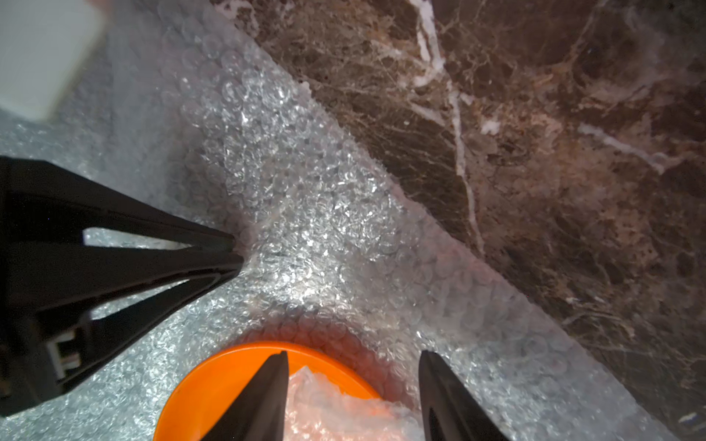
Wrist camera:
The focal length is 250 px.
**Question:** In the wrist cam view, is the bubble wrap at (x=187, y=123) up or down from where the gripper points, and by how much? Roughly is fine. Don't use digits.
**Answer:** Up: three inches.

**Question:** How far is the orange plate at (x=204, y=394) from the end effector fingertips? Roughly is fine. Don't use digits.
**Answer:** Four inches.

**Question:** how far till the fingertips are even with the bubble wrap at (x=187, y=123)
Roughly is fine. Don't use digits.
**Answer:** Four inches.

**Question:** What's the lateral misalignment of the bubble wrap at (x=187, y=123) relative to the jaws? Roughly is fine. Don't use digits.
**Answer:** Left: four inches.

